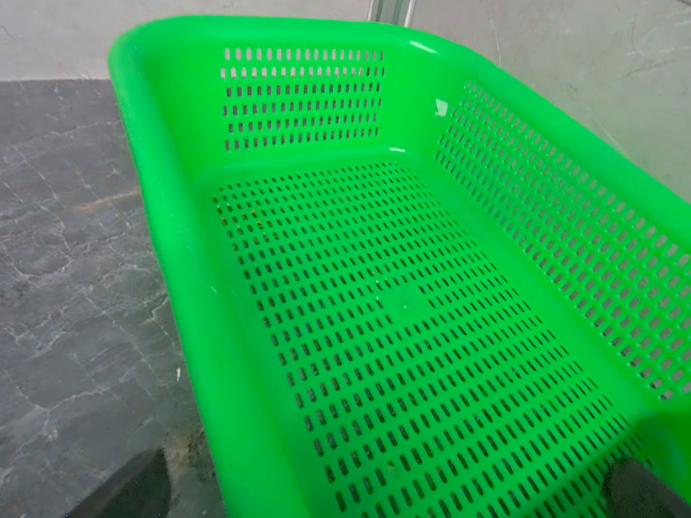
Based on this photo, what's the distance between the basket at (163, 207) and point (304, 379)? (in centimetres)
It's about 11.4 centimetres.
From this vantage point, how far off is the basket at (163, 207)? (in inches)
That's 6.5 inches.
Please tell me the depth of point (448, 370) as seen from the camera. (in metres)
Approximately 0.248 metres.
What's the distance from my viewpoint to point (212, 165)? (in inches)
It's 13.0 inches away.
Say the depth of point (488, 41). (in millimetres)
Point (488, 41) sits about 402 millimetres away.
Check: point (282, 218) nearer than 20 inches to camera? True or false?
true
